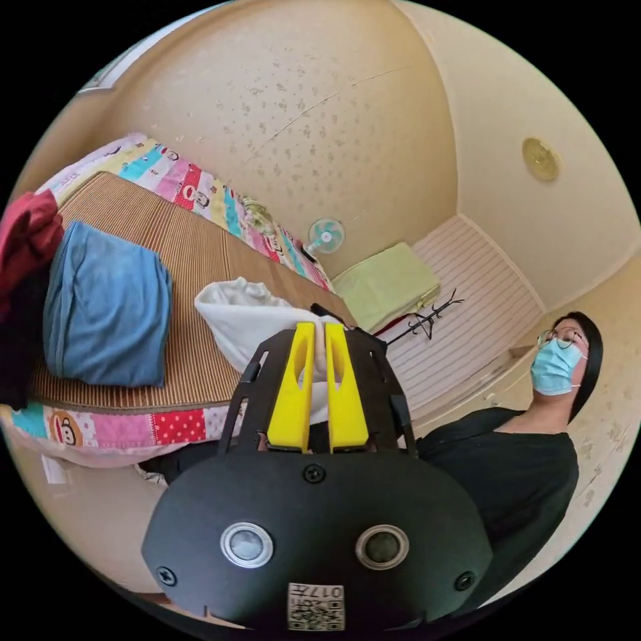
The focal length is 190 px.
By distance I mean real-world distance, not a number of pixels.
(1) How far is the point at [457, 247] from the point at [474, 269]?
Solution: 1.4ft
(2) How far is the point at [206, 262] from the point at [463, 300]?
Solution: 9.4ft
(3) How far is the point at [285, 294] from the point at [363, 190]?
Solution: 4.9ft
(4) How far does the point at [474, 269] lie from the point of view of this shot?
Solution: 7.0ft
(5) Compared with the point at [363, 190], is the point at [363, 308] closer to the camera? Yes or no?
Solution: no
